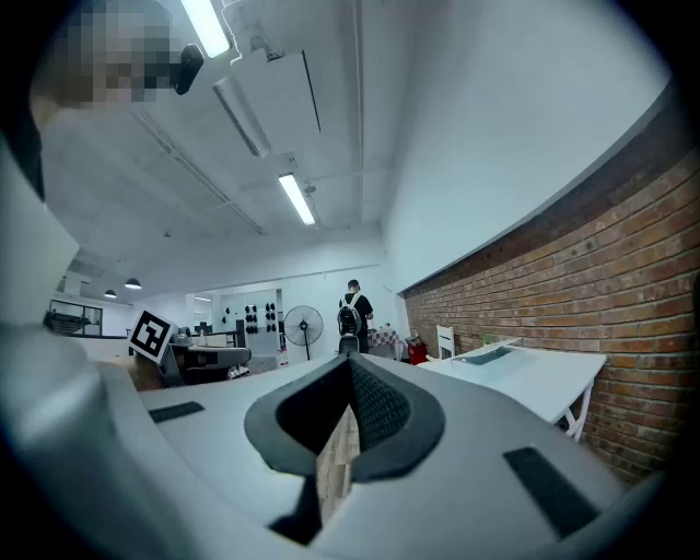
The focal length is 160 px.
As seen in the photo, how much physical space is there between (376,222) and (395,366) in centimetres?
395.8

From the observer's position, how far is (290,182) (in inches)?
76.08

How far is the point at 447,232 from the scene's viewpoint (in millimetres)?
1205

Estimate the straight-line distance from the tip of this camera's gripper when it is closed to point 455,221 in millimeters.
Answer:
1328

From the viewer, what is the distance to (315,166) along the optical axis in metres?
2.15

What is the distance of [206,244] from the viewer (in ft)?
13.10

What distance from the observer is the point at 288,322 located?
3.25m

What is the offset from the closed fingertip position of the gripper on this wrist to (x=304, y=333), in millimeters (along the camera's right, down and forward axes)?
(-918, 1106, 3074)

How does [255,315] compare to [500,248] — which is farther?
[255,315]

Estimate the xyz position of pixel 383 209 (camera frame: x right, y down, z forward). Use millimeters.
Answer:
(689, -1385, 3242)

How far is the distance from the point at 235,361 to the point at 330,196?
3.05 metres

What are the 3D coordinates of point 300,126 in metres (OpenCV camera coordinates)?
(-0.456, -1.372, 1.163)

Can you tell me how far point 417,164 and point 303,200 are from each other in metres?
1.68

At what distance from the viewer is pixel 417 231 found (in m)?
1.82

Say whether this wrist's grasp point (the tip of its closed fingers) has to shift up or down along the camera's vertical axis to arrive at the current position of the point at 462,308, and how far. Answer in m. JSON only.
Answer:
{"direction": "down", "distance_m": 0.255}

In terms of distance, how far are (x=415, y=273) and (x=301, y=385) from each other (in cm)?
223.8

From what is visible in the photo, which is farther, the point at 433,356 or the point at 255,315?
the point at 255,315

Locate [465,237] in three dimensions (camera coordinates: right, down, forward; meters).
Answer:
(0.805, -0.267, 0.998)

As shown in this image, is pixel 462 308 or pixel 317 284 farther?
pixel 317 284

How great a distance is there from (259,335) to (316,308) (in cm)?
162.3

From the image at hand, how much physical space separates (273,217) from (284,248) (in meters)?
0.80

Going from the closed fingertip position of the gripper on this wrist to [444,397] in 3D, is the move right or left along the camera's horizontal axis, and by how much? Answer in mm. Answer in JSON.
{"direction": "right", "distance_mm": 48}

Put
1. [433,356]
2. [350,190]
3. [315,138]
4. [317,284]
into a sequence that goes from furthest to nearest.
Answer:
[317,284], [350,190], [433,356], [315,138]

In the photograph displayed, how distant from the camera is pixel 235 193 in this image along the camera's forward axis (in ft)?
7.98

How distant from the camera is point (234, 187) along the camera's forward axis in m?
2.30

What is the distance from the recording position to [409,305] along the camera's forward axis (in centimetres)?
302.2

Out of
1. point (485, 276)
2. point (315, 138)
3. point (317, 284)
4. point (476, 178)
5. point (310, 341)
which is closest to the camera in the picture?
point (476, 178)
